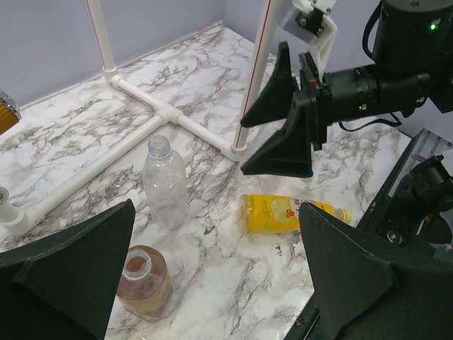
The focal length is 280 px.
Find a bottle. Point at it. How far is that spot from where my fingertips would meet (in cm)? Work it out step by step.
Where the fingertips would meet: pixel (216, 208), depth ≈ 14.9 cm
Bottle: pixel (164, 180), depth ≈ 37.8 cm
Ahead = object depth − fingertip depth = 37.8 − 14.9 = 22.9 cm
Right of the fingertips ≈ -8.1 cm
Down from the fingertips ≈ -1.0 cm
Distance = √(ahead² + right² + down²) = √(22.9² + (-8.1)² + (-1.0)²) = 24.3 cm
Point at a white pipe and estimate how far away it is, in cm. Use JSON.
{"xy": [267, 21], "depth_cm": 36.3}
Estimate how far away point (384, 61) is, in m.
0.257
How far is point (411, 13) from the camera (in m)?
0.215
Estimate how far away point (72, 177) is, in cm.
51.0
